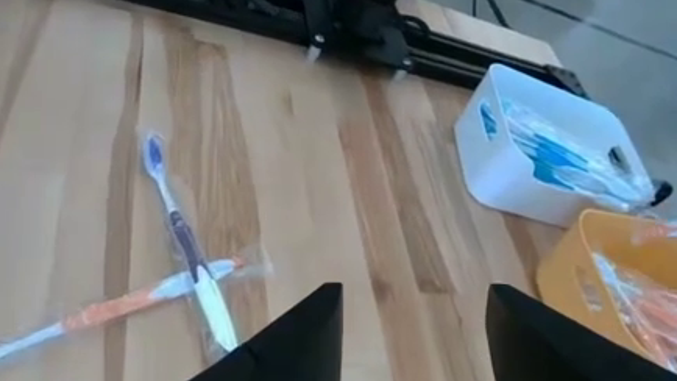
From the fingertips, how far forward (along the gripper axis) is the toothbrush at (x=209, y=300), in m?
About 0.18 meters.

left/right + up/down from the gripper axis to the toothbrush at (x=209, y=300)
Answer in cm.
Left 11 centimeters, down 11 centimeters.

